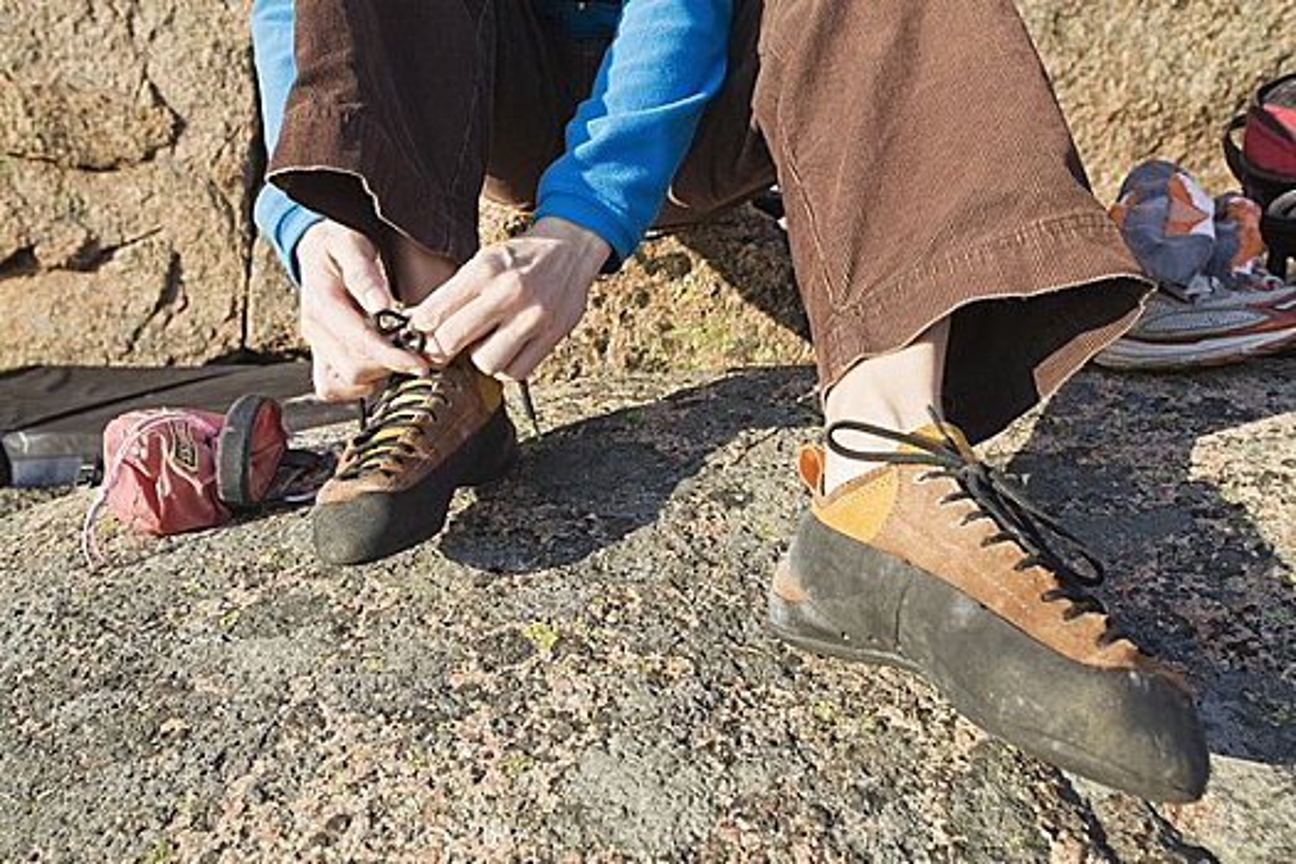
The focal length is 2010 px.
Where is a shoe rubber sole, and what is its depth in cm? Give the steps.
Location: (1139, 776)
Opposite edges: (773, 588), (1208, 771)
Size in the image = √((1208 − 773)² + (771 − 588)²) = 472 px
Real size ≈ 22.7 cm
Distance from the camera = focal length × real size ÷ size in the image = 2010 × 22.7 ÷ 472 = 96.7 cm
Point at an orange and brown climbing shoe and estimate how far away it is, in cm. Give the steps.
Location: (983, 610)
Opposite edges: (801, 472), (1205, 778)
Size in the image = √((1205 − 801)² + (778 − 472)²) = 507 px
Real size ≈ 25.8 cm
Distance from the camera = focal length × real size ÷ size in the image = 2010 × 25.8 ÷ 507 = 102.3 cm
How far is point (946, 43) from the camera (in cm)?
112.5
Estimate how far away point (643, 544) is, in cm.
126.0
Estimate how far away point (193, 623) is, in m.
1.217
